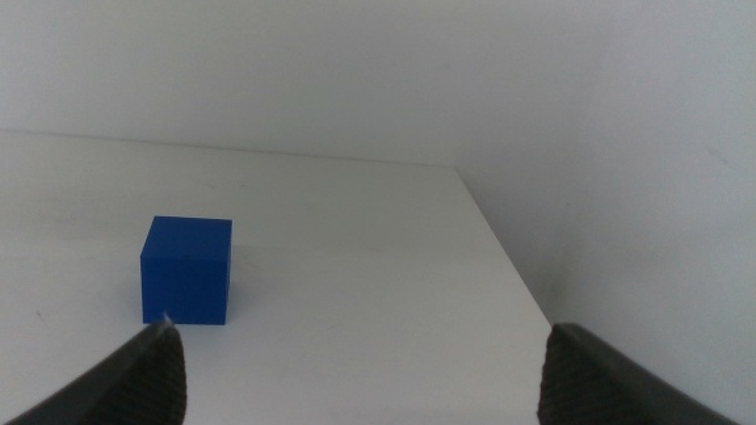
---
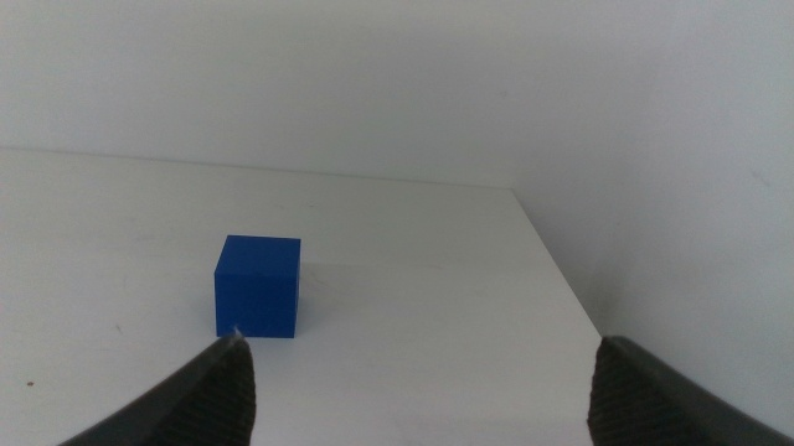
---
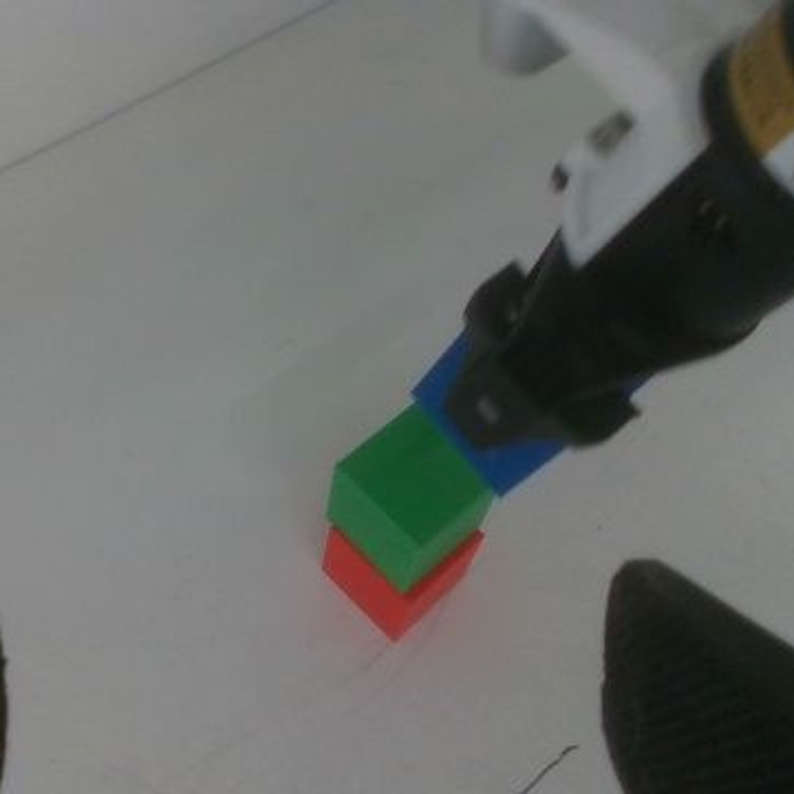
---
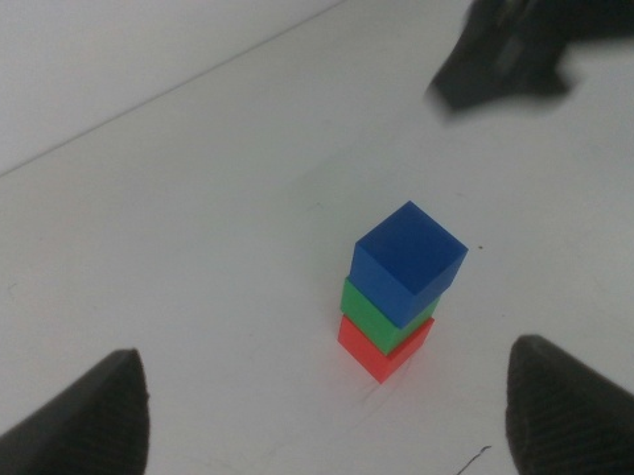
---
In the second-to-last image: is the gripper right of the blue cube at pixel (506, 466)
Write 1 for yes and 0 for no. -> 0
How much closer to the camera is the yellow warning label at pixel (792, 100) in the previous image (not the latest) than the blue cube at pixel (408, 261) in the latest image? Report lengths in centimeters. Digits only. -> 16.1
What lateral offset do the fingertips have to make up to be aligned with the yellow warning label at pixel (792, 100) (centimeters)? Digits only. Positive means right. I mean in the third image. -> 9.8
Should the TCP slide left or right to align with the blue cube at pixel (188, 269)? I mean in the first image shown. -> left
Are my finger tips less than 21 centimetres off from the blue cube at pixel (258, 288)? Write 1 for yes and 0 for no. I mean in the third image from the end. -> 0
